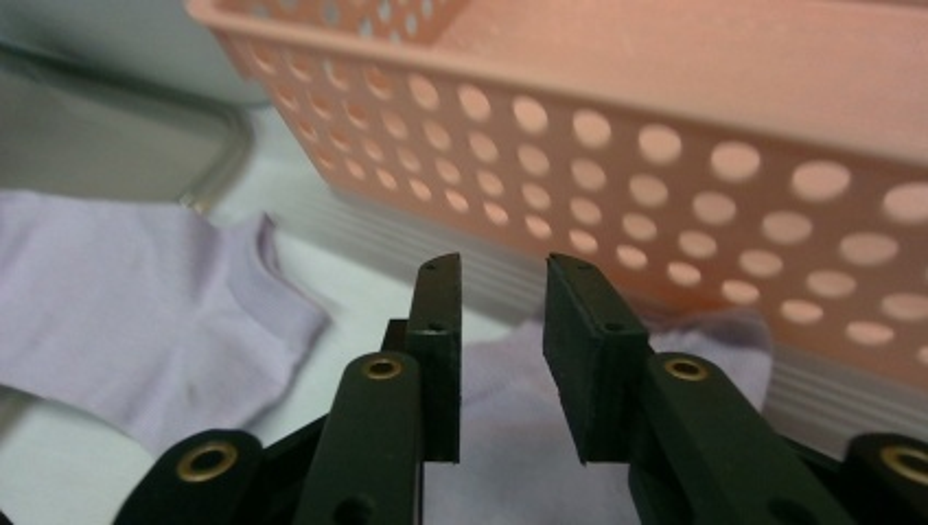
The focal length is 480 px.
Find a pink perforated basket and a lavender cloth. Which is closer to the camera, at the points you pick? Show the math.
Pink perforated basket: pixel (681, 138), depth ≈ 9.5 cm
Lavender cloth: pixel (158, 331), depth ≈ 17.2 cm
Compare the depths: 9.5 < 17.2
Answer: pink perforated basket
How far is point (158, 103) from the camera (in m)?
0.263
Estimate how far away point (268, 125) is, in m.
0.239
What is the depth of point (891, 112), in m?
0.182
